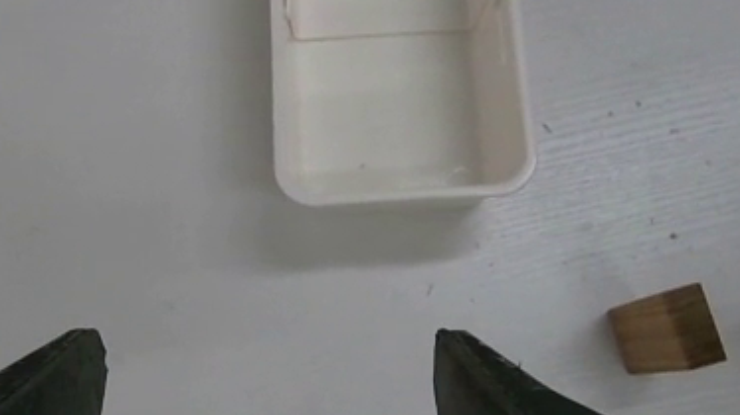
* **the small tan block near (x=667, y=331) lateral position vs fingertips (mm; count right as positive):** 145
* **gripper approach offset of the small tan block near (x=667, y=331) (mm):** 77
